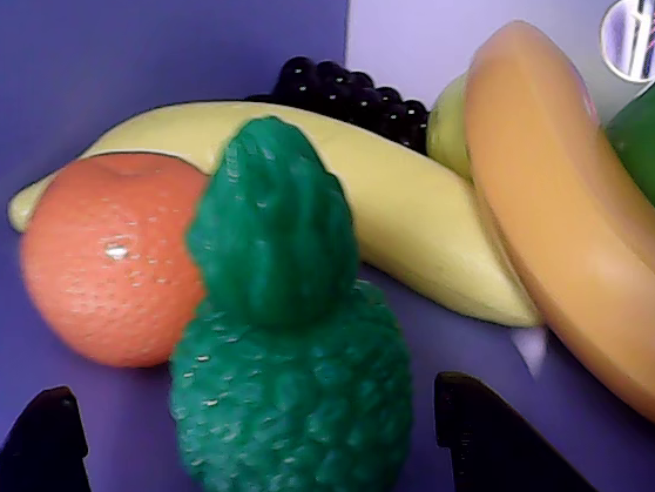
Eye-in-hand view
larger orange-yellow banana position in the image - (576, 276)
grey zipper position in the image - Grey zipper not found
greater camera distance (the point at (191, 24), the point at (366, 301)) - The point at (191, 24)
pixel of the orange - (101, 258)
the pineapple at pixel (289, 382) camera depth - 10.8 centimeters
yellow banana (x, y) - (424, 230)
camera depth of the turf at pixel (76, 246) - Turf not visible
